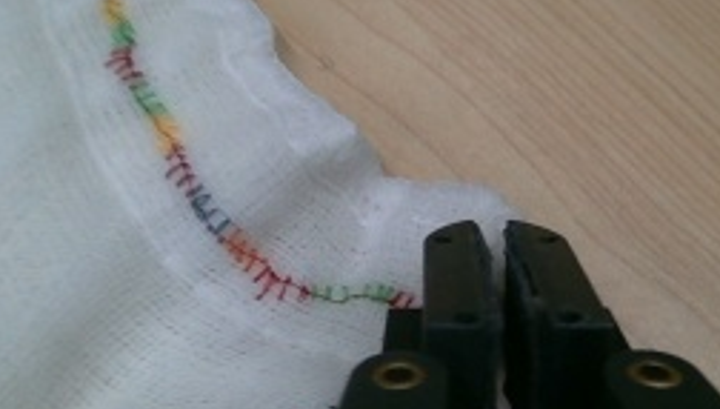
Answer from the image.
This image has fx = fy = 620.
Question: Not the pixel distance, the real one: how far is the surface at [552, 276] from the surface at [35, 247], in cm?
Answer: Roughly 8.1 centimetres.

Question: Say the depth of the surface at [564, 10]. (Unit: cm)
Answer: Roughly 15.5 centimetres.

Question: Please tell me the depth of the surface at [35, 247] as seen from the camera. (Unit: cm)
Answer: Roughly 10.5 centimetres.

Question: The surface at [552, 276] or the surface at [350, 7]: which one is farther away from the camera?
Answer: The surface at [350, 7].

Question: Can you tell me whether the surface at [561, 144] or the surface at [261, 387] is closer to the camera?
Answer: The surface at [261, 387].

Question: How far does the surface at [101, 318] lie from the point of view of this shot, in cm?
Answer: Roughly 10.1 centimetres.

Question: What's the spatial distance between the surface at [350, 7] and the surface at [564, 10], in cm?
Answer: Roughly 5.4 centimetres.

